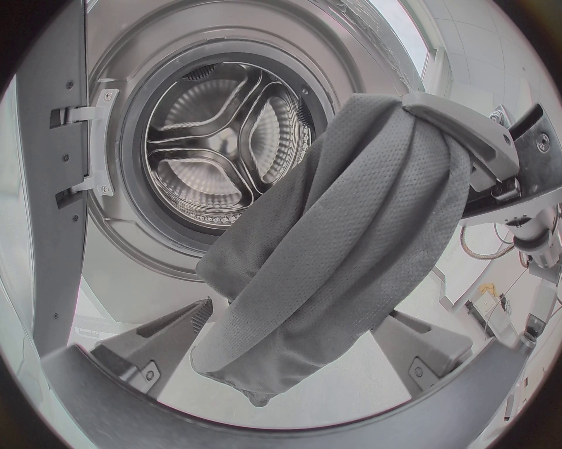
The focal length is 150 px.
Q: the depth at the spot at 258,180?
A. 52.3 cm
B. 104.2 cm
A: A.
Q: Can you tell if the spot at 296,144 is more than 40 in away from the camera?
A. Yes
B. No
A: B.
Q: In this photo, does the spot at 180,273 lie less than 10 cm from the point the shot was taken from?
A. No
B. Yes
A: A.
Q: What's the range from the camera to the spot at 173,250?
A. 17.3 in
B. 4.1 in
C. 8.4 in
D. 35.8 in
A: C.
